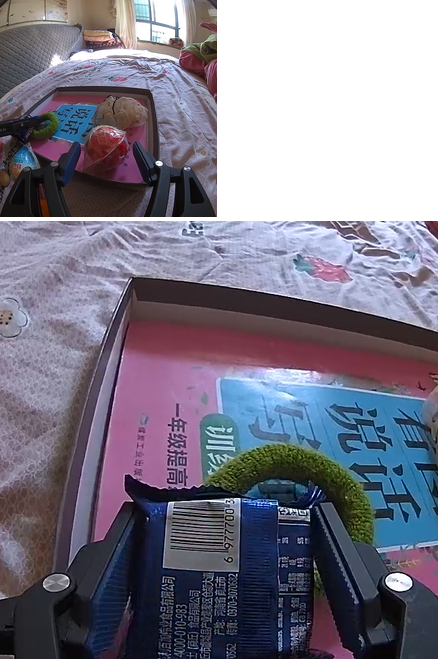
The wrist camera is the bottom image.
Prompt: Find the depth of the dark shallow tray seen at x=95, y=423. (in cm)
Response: 15.9 cm

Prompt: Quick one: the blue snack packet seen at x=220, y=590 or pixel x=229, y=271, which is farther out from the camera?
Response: pixel x=229, y=271

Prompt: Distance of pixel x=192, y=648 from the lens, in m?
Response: 0.087 m

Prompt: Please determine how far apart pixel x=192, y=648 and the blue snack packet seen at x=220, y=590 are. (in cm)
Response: 1.8 cm

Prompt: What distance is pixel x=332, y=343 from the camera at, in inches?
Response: 10.2 in

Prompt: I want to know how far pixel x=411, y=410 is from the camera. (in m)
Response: 0.231 m

